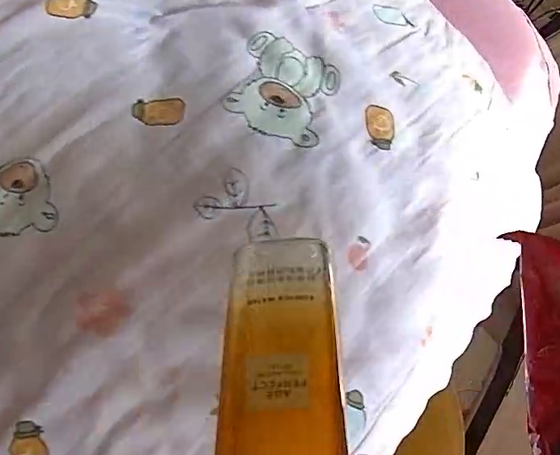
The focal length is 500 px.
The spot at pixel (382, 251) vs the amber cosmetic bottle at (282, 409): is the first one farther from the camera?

yes

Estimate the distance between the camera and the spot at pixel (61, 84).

192 mm

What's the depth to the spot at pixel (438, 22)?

293 mm

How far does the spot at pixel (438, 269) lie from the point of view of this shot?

230 mm

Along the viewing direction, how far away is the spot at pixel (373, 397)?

198 mm

